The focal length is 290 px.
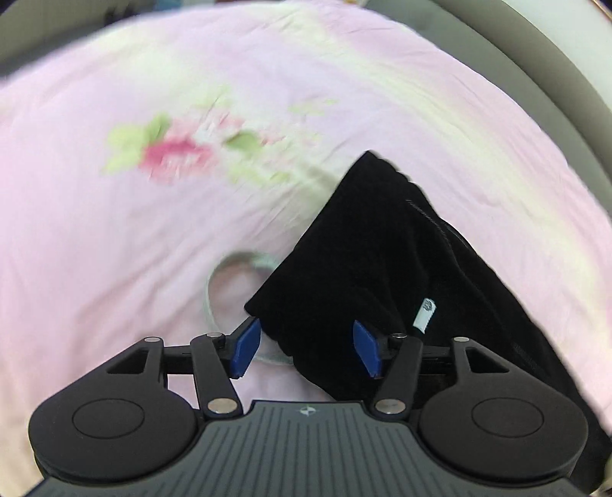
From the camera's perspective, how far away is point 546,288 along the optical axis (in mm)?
418

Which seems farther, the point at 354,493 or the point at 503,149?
the point at 503,149

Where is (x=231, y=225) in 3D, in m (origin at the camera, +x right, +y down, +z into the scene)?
(-0.068, -0.024, 0.247)

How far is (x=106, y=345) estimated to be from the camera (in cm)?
16.0

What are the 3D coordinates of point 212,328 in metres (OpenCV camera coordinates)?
(-0.070, 0.057, 0.198)

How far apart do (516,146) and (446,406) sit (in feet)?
2.739

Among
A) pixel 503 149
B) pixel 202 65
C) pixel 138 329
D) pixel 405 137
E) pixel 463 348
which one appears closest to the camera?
pixel 463 348

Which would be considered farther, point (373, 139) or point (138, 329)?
point (373, 139)

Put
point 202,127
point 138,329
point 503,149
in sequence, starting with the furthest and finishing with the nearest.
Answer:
point 503,149, point 202,127, point 138,329

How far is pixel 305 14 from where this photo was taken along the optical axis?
0.583 metres

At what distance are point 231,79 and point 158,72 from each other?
112mm

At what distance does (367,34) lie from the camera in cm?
63.2

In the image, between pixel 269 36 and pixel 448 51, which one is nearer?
pixel 269 36

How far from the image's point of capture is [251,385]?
0.182 m

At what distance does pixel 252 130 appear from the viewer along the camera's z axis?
31.4cm

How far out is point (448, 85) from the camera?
0.609 meters

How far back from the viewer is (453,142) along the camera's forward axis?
515mm

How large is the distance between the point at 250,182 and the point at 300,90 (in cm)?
22.3

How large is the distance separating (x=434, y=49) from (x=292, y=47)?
1.687ft

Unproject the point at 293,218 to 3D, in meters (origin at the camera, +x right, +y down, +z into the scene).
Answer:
(-0.014, -0.033, 0.276)

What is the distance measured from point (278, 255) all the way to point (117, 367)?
18.7 centimetres

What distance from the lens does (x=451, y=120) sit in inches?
22.03

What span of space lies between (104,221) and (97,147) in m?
0.101
